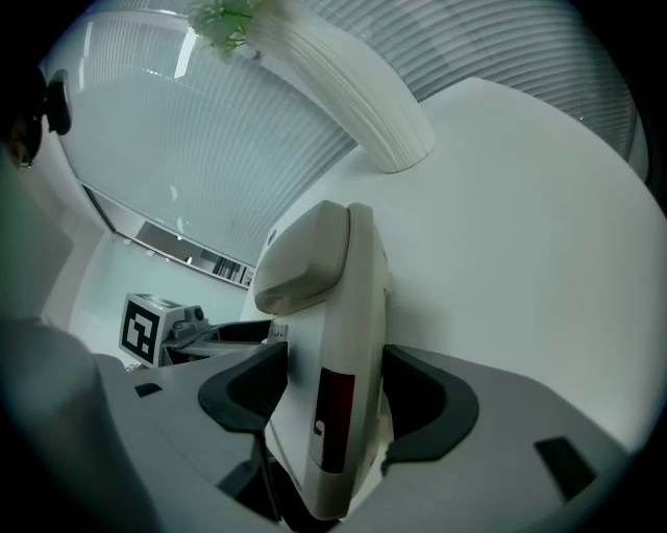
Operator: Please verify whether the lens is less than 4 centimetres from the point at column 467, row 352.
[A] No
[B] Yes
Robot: A
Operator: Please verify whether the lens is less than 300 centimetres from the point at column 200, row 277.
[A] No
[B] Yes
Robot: B
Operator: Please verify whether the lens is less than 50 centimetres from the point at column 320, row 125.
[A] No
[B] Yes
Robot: B
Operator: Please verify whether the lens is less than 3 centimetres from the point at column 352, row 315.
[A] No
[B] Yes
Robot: A
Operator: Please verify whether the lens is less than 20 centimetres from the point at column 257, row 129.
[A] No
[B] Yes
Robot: A
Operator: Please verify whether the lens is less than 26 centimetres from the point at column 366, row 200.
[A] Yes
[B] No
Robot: A
